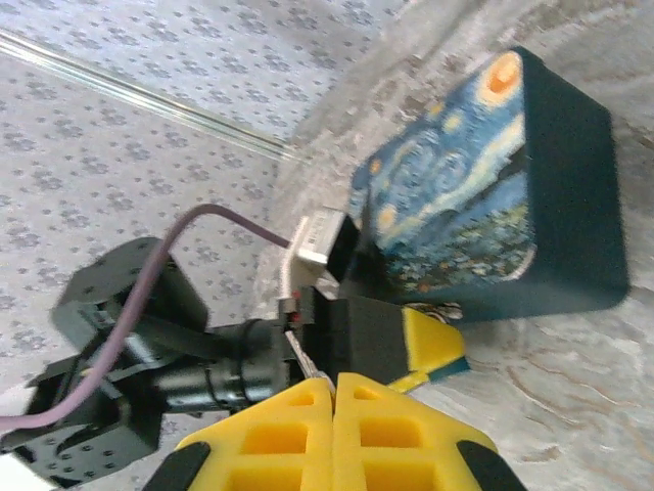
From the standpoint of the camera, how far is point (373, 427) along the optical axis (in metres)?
0.072

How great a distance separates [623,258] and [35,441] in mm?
343

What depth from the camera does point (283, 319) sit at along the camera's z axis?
0.227m

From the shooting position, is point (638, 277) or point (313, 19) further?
point (313, 19)

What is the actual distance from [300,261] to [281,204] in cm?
54.8

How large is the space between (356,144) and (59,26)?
2.016 ft

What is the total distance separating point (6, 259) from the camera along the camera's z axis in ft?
2.313

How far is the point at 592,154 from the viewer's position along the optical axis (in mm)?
206

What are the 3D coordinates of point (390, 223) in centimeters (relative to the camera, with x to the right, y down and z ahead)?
(4.2, -1.5, 26.9)

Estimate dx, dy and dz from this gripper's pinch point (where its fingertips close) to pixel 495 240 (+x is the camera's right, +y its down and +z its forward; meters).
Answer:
(0.076, -0.038, 0.092)

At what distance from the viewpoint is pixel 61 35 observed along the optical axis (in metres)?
0.743

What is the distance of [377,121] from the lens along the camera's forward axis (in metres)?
0.510

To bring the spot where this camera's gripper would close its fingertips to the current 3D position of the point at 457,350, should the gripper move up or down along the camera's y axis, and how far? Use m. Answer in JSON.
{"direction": "down", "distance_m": 0.024}

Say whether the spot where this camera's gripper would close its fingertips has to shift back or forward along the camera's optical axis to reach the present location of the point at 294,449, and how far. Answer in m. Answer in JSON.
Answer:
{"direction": "back", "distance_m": 0.020}

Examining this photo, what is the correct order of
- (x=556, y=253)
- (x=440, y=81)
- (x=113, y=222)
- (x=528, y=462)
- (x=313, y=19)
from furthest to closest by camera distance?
(x=113, y=222) → (x=313, y=19) → (x=440, y=81) → (x=528, y=462) → (x=556, y=253)

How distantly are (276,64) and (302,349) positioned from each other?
2.137ft

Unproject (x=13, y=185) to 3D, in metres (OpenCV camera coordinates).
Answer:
(-0.584, -0.112, 0.733)

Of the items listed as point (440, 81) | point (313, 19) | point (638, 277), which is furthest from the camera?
point (313, 19)

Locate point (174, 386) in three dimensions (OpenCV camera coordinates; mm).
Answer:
(-99, 90, 254)

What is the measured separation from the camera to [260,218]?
940 mm

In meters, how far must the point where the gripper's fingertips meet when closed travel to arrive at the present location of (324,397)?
0.015

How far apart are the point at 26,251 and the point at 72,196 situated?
12.8cm

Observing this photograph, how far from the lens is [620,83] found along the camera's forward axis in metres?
0.231

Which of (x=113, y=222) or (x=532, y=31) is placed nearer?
(x=532, y=31)

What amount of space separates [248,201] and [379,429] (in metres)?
0.896

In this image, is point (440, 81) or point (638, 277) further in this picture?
point (440, 81)

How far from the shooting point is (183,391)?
25.2 centimetres
